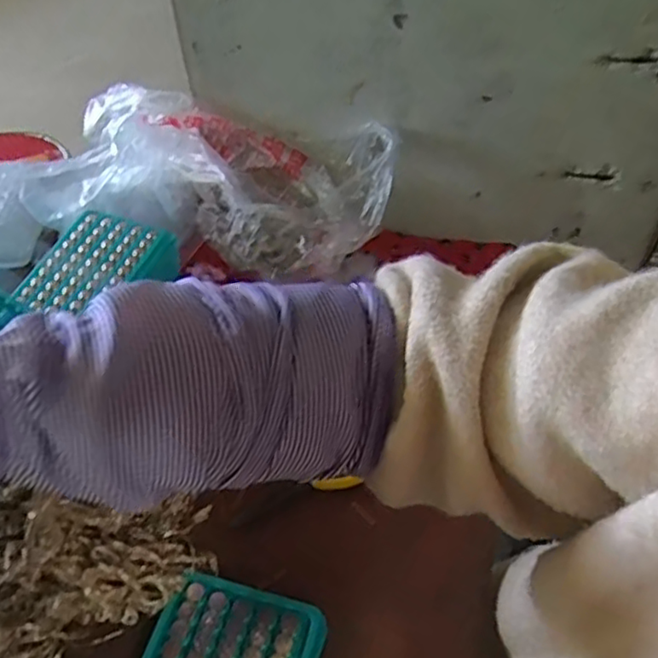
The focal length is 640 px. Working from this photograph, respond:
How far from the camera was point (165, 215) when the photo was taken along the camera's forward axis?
0.638 meters

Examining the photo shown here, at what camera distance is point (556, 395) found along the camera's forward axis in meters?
0.246

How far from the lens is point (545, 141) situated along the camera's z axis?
22.06 inches

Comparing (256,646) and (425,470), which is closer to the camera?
(425,470)

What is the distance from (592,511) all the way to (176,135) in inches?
20.01

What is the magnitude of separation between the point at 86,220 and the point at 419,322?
1.341 ft

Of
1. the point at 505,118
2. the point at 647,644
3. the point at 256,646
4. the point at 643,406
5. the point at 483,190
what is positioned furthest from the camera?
the point at 483,190

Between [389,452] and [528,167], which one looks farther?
[528,167]

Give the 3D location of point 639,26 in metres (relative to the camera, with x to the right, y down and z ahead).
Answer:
(0.243, -0.236, 0.500)

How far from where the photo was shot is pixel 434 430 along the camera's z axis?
0.284 meters

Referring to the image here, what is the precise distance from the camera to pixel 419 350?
0.929 ft

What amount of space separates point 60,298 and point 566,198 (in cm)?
46.3

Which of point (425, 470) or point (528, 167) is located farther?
point (528, 167)

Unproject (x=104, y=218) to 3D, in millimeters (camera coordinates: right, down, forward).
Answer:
(-205, -101, 584)

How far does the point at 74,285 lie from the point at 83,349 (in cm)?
31.1

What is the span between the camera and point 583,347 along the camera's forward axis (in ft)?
0.801

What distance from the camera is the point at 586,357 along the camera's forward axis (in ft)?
0.798

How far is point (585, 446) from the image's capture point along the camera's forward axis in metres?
0.241

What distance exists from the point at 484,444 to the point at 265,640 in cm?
20.2

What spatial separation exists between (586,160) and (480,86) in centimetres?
11.8

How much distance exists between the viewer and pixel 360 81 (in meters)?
0.565

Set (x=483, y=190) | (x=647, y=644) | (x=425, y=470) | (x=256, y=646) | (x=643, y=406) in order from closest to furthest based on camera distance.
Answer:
(x=643, y=406), (x=647, y=644), (x=425, y=470), (x=256, y=646), (x=483, y=190)

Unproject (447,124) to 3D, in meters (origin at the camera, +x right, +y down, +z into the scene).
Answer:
(0.105, -0.183, 0.571)
